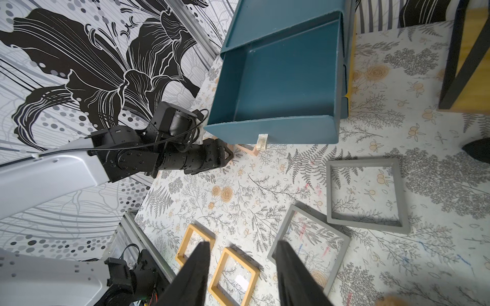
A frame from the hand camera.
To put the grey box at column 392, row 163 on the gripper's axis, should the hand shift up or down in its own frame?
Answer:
In the gripper frame, pointing straight at the grey box at column 392, row 163 requires the gripper to move down.
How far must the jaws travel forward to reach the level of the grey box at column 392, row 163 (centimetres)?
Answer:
Along where the gripper points, the separation between its tips and the grey box at column 392, row 163 is 18.7 cm.
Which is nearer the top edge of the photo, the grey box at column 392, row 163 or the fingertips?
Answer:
The grey box at column 392, row 163 is nearer the top of the photo than the fingertips.
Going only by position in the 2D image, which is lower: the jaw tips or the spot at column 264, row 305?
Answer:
The spot at column 264, row 305 is lower in the 2D image.
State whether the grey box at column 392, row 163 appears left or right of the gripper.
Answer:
Compared with the jaws, the grey box at column 392, row 163 is off to the right.
